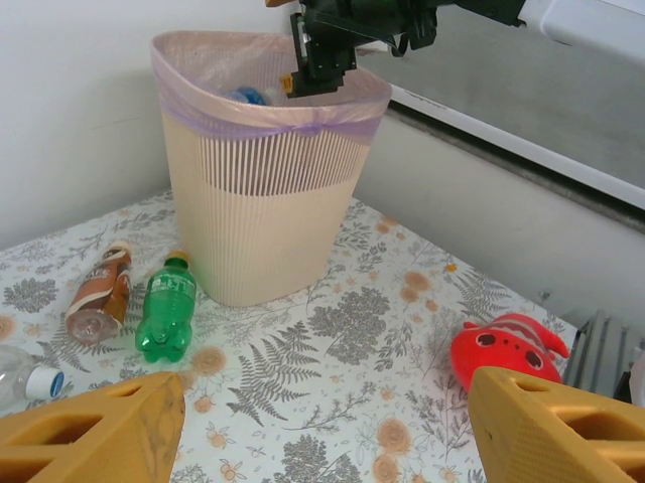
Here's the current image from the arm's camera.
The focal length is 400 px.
### How far from the camera would you say the bin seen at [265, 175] is, in mm?
404

### Looking at this frame, how far are the fingertips from the green bottle seen at [164, 332], in mm?
396

### How far ahead, along the approach direction, is the brown bottle seen at [95, 317] from the gripper fingers, in mm?
291

### For alignment with the brown bottle seen at [95, 317], is a left correction of the hand required?
Yep.

### State the lateral offset of the bin with respect to the gripper tips. Measure in mm. Positive means right.
-59

